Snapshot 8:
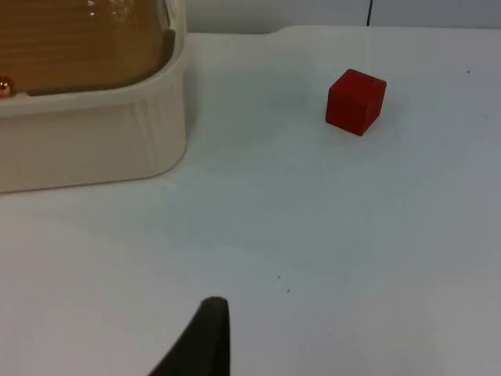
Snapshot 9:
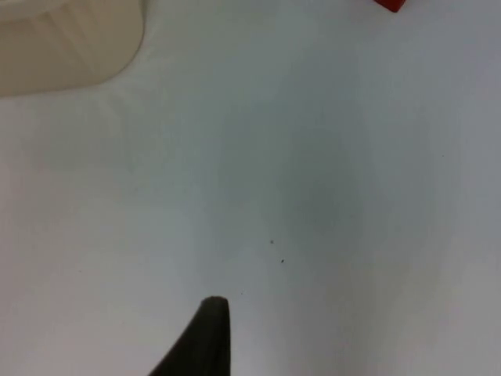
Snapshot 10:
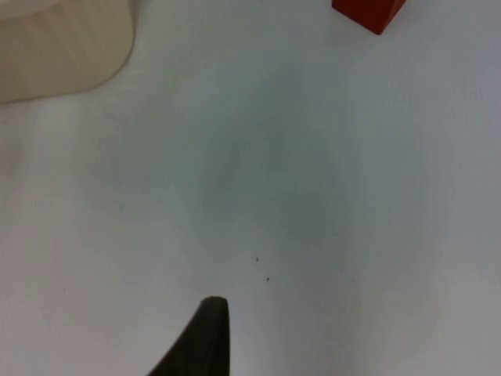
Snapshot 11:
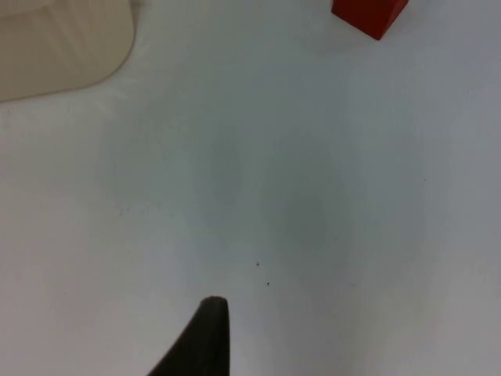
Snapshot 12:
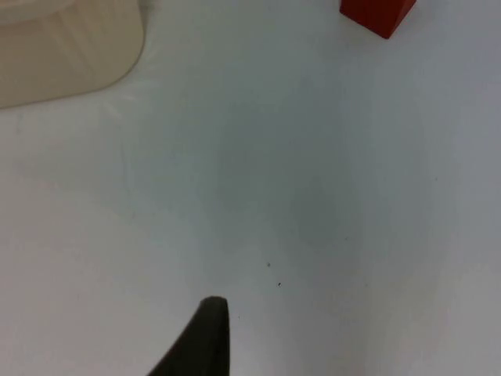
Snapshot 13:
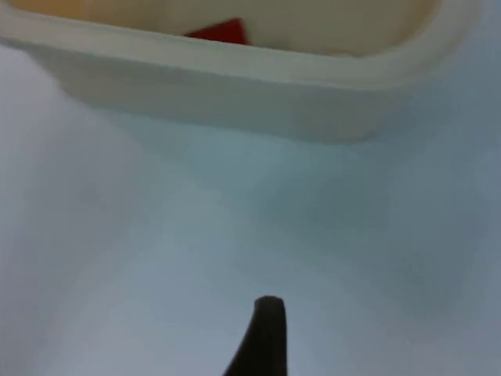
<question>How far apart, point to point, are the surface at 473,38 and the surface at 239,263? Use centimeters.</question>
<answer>Roughly 29 cm in a straight line.</answer>
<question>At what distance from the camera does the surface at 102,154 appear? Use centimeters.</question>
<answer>Maybe 42 cm.</answer>
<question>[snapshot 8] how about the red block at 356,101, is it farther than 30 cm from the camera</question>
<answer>Yep.</answer>
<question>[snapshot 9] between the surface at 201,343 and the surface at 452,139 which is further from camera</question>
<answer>The surface at 452,139 is further away.</answer>
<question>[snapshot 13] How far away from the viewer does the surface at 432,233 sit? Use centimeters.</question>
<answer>Estimated at 39 cm.</answer>
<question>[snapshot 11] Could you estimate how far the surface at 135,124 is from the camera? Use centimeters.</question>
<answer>40 cm.</answer>
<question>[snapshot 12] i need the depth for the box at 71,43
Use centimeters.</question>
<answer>Roughly 35 cm from the viewpoint.</answer>
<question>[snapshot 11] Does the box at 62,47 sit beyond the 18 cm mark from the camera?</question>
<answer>Yep.</answer>
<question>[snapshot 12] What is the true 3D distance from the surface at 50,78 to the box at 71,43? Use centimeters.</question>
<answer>About 4 cm apart.</answer>
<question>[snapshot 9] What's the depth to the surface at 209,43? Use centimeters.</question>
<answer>The depth is 40 cm.</answer>
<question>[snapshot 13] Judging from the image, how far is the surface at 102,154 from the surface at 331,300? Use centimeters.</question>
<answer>Approximately 23 cm.</answer>
